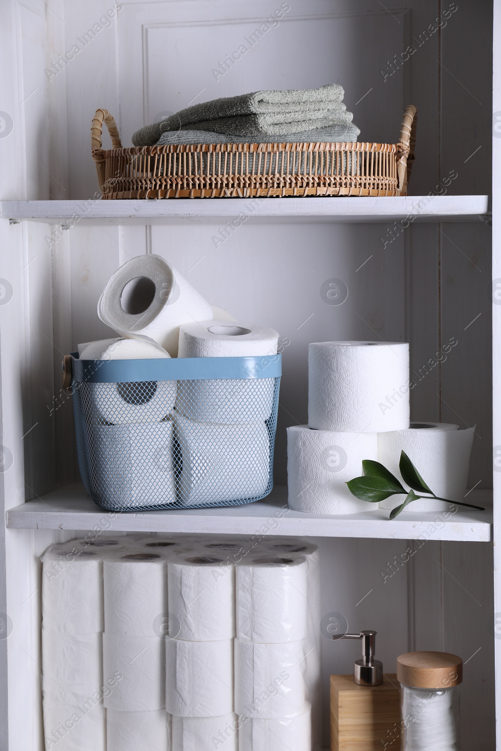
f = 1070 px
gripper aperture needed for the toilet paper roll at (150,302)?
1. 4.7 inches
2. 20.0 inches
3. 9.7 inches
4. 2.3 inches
1
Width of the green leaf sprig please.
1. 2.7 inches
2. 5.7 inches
1
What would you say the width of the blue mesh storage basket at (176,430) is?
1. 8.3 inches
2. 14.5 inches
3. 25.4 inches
1
